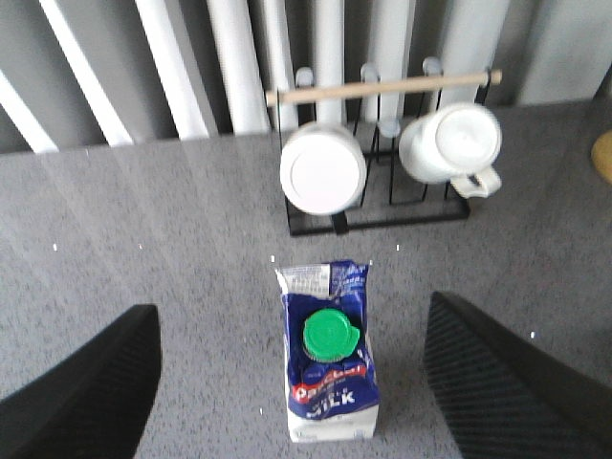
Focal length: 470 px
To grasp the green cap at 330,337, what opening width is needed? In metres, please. Roughly 0.035 m
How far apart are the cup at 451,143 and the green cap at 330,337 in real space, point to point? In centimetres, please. Roughly 27.2 cm
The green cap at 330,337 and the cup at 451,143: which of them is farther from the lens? The cup
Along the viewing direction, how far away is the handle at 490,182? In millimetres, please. Roughly 496 mm
